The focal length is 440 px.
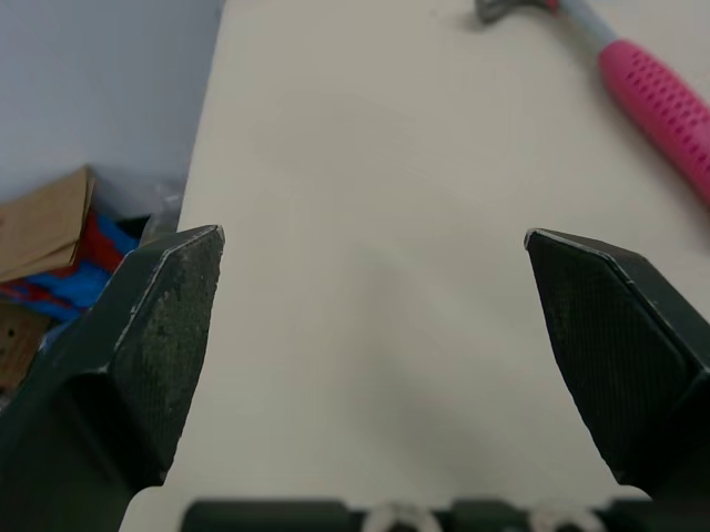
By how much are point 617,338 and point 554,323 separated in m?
0.02

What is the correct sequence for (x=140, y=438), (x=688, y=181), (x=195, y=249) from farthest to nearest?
(x=688, y=181) → (x=195, y=249) → (x=140, y=438)

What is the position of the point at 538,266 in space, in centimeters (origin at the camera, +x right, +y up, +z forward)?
(4.0, 0.0, 9.5)

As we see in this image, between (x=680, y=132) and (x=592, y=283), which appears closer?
(x=592, y=283)

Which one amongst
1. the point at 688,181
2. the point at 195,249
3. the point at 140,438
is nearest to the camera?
the point at 140,438

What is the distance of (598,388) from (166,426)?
0.07 m

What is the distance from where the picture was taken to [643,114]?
181 millimetres

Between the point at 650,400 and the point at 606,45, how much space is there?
209 mm

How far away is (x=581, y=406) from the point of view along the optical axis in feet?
0.25

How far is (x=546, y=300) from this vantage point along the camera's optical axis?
0.09m

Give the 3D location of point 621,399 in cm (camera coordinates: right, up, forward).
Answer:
(4.1, -2.1, 6.6)

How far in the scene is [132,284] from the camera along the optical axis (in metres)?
0.06

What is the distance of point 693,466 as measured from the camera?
0.06 metres

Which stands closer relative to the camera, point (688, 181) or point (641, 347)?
point (641, 347)

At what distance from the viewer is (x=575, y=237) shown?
0.285ft

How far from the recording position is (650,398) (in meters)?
0.06

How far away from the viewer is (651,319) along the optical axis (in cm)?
6.0

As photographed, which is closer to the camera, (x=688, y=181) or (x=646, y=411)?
(x=646, y=411)

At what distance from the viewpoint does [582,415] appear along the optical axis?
0.08 meters

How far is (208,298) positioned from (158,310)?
0.03 metres

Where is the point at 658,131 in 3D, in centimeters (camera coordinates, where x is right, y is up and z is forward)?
(12.3, 5.5, 17.6)
